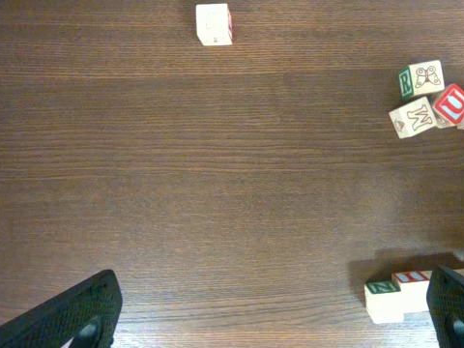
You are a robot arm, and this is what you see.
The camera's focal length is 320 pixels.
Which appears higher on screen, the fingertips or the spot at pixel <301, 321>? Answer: The fingertips.
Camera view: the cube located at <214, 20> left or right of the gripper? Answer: Left.
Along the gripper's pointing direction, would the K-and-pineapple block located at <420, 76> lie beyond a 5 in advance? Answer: Yes.
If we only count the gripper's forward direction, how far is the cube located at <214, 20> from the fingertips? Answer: 10.4 in.
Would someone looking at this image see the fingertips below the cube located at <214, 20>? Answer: Yes.
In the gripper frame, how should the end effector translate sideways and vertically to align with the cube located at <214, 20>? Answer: Left: 2.4 in, up: 2.9 in.
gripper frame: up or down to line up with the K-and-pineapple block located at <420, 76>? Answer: Up.
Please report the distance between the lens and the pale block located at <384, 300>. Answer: 12.2 in.
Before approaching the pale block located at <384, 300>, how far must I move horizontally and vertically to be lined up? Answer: Right: 4.3 in, down: 7.0 in.
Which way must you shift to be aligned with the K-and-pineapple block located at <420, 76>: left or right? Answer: Right.
